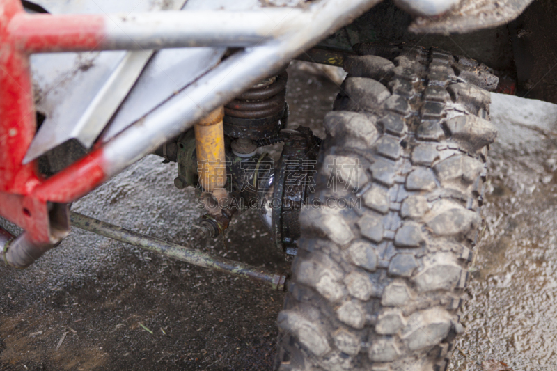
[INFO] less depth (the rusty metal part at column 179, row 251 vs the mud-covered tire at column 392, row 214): The mud-covered tire.
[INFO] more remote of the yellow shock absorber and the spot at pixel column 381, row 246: The yellow shock absorber.
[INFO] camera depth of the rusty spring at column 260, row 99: 1.31 metres.
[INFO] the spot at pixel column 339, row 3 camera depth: 0.96 metres.
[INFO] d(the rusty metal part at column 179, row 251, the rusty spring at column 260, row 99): 0.35 metres.
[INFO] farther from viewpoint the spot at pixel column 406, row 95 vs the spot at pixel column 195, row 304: The spot at pixel column 195, row 304.
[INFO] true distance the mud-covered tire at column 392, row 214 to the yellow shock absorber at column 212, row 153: 0.41 metres.
